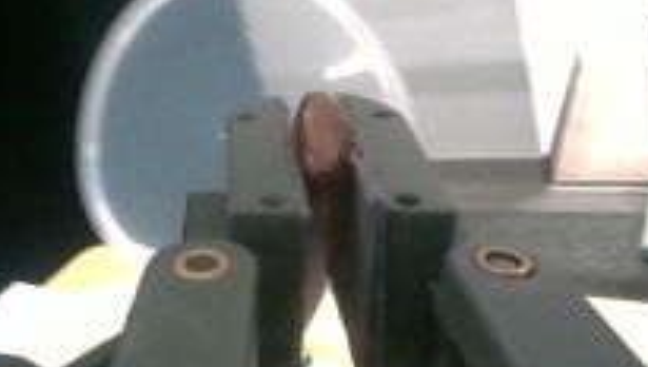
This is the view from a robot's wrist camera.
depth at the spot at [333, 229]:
9.8 centimetres
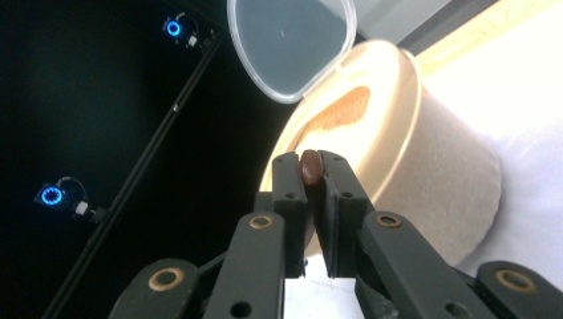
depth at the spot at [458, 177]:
20.0 centimetres
